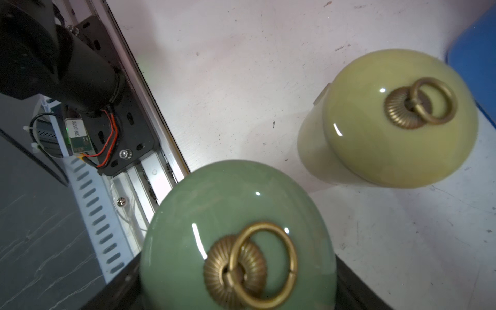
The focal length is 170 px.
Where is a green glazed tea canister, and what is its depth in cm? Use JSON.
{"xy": [238, 247], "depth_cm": 5.7}
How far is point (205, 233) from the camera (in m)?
0.062
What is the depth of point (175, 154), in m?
0.204
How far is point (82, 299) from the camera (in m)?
0.188
